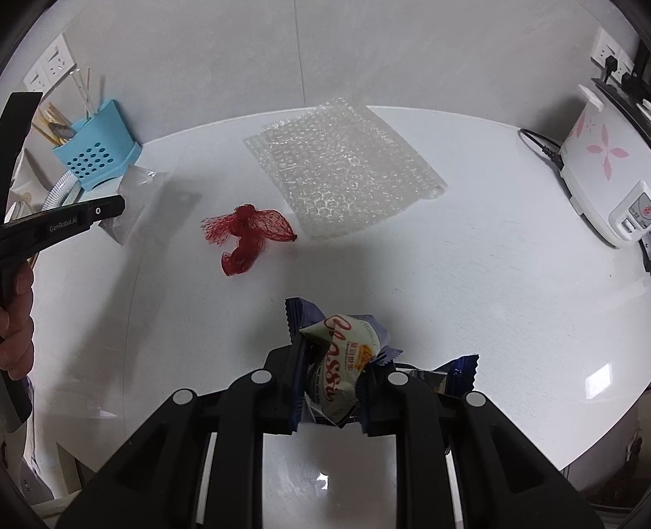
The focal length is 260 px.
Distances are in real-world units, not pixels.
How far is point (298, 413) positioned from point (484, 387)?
0.19 meters

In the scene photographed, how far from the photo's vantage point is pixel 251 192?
0.28m

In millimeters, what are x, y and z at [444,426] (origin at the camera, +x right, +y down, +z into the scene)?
(36, 49, 60)

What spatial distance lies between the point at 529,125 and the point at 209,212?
1.887 ft

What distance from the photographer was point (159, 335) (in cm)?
21.1

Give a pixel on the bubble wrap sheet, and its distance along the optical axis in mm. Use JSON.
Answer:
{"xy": [346, 170], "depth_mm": 285}

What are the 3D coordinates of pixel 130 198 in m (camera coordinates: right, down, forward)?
(-0.180, -0.061, 0.182)

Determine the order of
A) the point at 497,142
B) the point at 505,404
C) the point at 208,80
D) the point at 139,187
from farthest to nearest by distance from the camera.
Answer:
the point at 497,142 → the point at 208,80 → the point at 139,187 → the point at 505,404

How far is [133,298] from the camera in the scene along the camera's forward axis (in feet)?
0.75

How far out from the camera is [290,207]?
266mm

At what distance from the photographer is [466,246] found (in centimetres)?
23.6

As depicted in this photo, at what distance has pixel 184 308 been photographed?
222 millimetres

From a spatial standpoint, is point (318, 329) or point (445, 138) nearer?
point (318, 329)

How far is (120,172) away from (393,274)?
46.8 centimetres

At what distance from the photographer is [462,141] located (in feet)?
1.02

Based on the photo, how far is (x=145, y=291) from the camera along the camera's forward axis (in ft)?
0.76

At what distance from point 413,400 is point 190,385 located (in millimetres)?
206

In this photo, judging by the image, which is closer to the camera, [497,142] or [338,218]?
[338,218]
